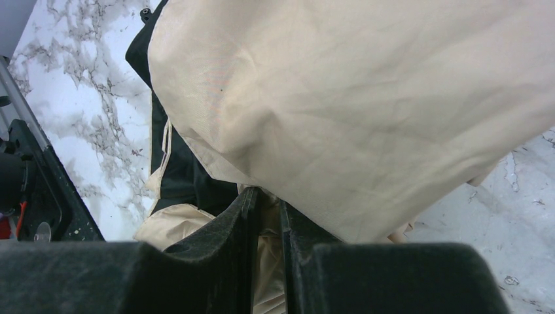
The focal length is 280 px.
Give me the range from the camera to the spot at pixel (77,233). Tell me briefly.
About 25.6 centimetres from the camera.
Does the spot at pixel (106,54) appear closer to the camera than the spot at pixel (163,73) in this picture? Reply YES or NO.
NO
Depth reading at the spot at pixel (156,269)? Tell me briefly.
The spot at pixel (156,269) sits about 3.8 centimetres away.
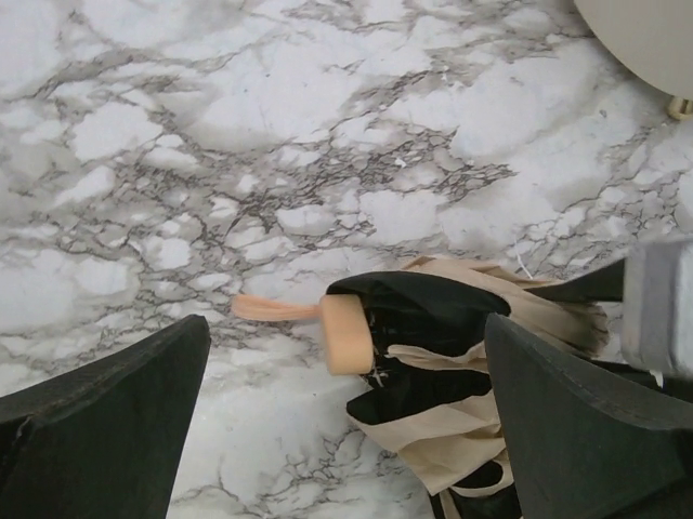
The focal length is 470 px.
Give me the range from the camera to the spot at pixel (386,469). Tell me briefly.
About 29.4 centimetres from the camera.
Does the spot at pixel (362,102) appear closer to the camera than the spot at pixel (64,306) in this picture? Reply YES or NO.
NO
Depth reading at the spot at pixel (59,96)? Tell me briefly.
The spot at pixel (59,96) sits about 33.2 centimetres away.
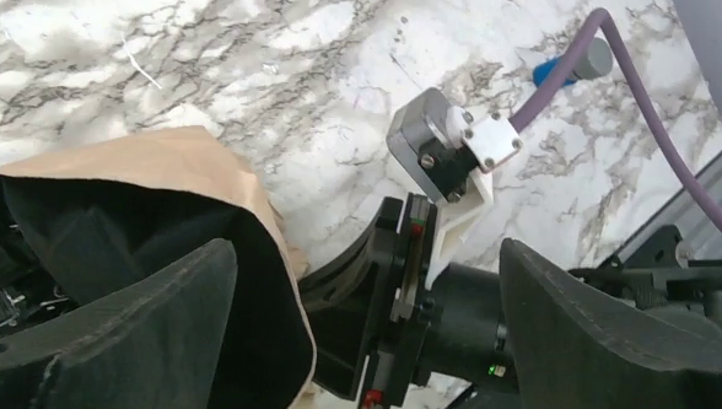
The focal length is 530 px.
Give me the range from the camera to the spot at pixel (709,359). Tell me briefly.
About 6.4 centimetres from the camera.
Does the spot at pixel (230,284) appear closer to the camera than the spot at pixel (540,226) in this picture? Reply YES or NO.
YES
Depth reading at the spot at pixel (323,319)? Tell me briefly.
The spot at pixel (323,319) sits about 27.4 centimetres away.
